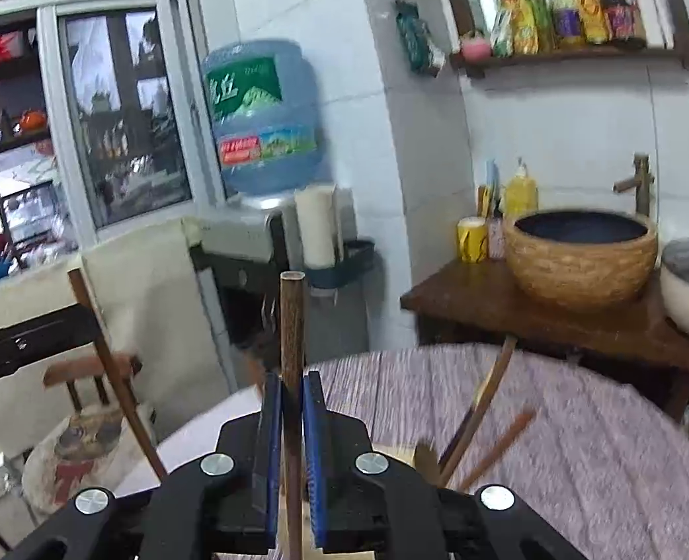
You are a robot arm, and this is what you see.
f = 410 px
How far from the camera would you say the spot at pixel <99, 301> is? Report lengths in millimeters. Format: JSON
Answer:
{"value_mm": 900}
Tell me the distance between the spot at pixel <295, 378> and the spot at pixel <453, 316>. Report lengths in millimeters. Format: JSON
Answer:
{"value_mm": 807}
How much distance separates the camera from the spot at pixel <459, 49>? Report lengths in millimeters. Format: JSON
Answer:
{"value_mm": 1017}
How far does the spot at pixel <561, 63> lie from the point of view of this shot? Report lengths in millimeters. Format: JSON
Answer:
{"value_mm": 879}
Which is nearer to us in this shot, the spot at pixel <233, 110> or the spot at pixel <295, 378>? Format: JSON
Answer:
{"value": "spot at pixel <295, 378>"}
